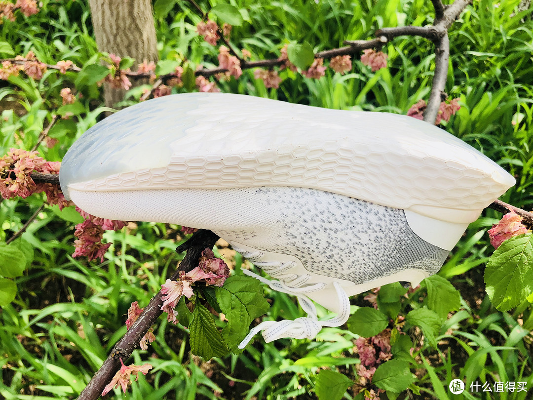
Query: From where this photo was taken, how far away is the white sneaker located at (290, 188)?
A: 15.2 cm
B: 29.7 cm
Result: B
Query: From where this photo was taken, how far away is the pink blossom located at (125, 376)?
A: 55.9 cm
B: 28.9 cm
Result: B
Query: From where this photo was taken, how far away is the bare branch located at (438, 79)?
A: 71.5 cm
B: 46.4 cm
C: 110.3 cm
D: 30.0 cm
Result: B
